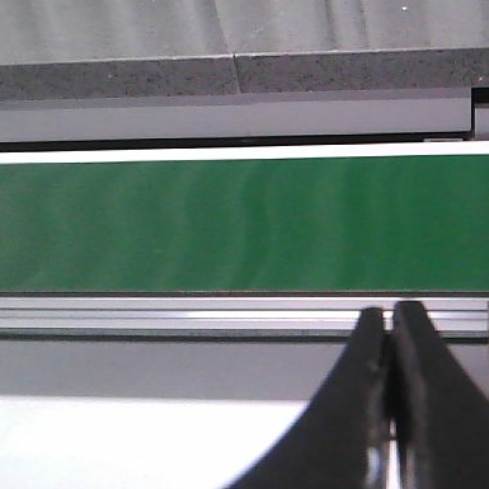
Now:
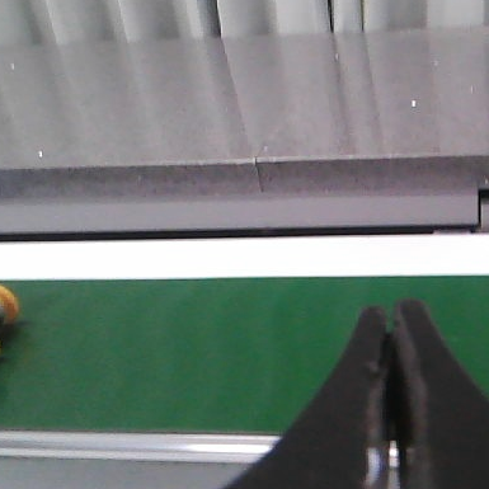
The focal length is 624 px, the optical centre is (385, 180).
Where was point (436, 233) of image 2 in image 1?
[426, 140]
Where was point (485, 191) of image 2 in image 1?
[479, 90]
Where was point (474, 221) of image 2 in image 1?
[467, 127]
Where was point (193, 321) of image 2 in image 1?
[161, 199]
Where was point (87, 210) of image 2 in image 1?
[55, 114]
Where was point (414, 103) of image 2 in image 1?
[405, 8]
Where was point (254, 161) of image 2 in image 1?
[232, 56]
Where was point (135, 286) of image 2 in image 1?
[99, 168]
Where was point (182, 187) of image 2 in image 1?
[155, 86]
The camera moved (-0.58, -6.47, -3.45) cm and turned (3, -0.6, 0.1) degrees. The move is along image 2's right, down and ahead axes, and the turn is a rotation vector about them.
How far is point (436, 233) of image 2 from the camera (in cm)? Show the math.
In image 1: (426, 140)
Lens distortion: small
Corrected for the turn = (426, 140) rotated by (-3, 0.6, -0.1) degrees = (432, 173)
Shift in y = 173 - 233 = -60 px
Pixels from centre = 173 - 180 = -7 px
Depth = (focal length × move down - pixels from centre × move ahead) / shift = (624 × (-6.47) - (-7) × (-3.45)) / (-60) = (-4037.28 - 24.15) / (-60) = -4061.43 / (-60) = 67.7 cm
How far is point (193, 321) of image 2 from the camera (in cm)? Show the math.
In image 1: (161, 199)
Lens distortion: small
Corrected for the turn = (161, 199) rotated by (-3, 0.6, -0.1) degrees = (168, 232)
Shift in y = 232 - 321 = -89 px
Pixels from centre = 232 - 180 = 52 px
Depth = (focal length × move down - pixels from centre × move ahead) / shift = (624 × (-6.47) - 52 × (-3.45)) / (-89) = (-4037.28 - (-179.4)) / (-89) = -3857.88 / (-89) = 43.3 cm
